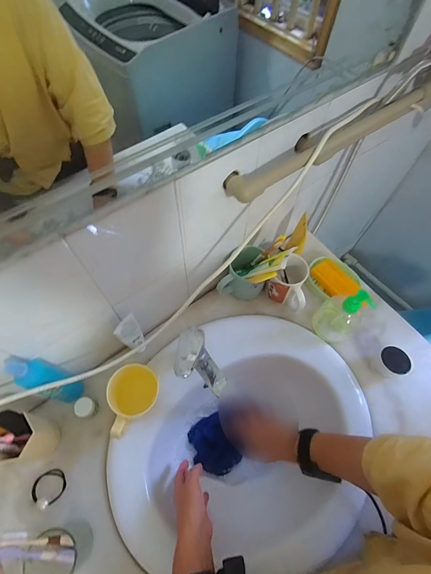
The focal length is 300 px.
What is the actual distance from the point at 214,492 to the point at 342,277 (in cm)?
54.6

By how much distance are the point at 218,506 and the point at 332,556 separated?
0.702ft

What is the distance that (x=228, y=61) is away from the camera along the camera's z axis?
132.5cm

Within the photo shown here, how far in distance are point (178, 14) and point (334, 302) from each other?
4.553 feet

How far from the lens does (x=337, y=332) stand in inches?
26.30

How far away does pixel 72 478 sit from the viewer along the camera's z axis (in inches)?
21.11

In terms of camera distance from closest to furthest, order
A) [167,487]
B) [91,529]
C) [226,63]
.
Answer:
[91,529]
[167,487]
[226,63]

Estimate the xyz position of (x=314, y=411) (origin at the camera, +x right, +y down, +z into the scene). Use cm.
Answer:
(20.3, 25.7, 61.4)

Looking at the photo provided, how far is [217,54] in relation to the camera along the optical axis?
4.150 feet

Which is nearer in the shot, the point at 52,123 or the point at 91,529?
the point at 91,529

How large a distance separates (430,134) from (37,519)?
1.453 meters

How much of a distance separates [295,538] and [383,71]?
2.763ft

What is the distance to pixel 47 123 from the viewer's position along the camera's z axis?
2.225ft

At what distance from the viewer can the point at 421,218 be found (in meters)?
1.333

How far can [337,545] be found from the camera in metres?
0.509

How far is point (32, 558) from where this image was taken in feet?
1.388

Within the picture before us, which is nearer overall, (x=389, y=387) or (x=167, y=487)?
(x=167, y=487)

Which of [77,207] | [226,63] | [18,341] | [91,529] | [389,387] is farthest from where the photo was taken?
[226,63]

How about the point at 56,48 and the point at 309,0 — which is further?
the point at 309,0

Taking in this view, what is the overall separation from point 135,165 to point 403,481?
471 mm

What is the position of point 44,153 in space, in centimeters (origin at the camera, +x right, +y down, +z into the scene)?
(-42.5, -33.1, 74.3)

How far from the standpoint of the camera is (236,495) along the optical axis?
0.608 metres

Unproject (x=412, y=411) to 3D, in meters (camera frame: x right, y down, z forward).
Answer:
(0.410, 0.260, 0.622)
